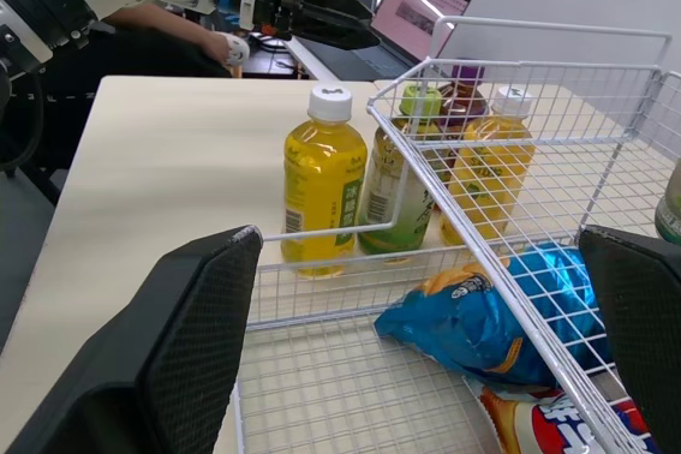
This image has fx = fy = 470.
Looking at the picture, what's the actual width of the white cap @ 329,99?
About 3.1 cm across.
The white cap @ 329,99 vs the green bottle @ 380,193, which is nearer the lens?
It looks like the white cap is nearer.
